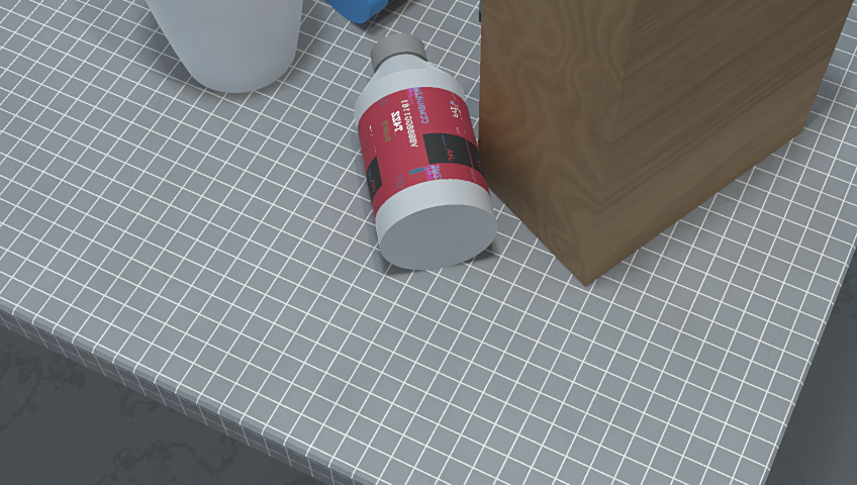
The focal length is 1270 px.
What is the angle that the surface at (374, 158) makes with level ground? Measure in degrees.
57
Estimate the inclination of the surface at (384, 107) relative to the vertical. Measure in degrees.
59
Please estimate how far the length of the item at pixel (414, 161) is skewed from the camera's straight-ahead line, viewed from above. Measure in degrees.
9
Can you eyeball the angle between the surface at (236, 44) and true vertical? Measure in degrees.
8
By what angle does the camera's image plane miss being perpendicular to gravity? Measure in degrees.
31
